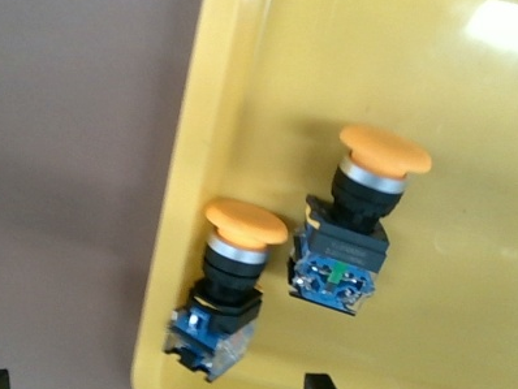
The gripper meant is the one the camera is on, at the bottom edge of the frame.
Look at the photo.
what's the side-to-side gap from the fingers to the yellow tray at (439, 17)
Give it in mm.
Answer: Lining my fingers up with the yellow tray at (439, 17) takes a sideways move of 114 mm to the right.
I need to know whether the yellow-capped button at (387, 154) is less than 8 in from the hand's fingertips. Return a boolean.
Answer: True
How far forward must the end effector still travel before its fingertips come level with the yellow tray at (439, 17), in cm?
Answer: The approach-axis offset between the TCP and the yellow tray at (439, 17) is 6.0 cm.
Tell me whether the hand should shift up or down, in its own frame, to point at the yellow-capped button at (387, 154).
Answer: In the gripper frame, the vertical direction toward the yellow-capped button at (387, 154) is up.
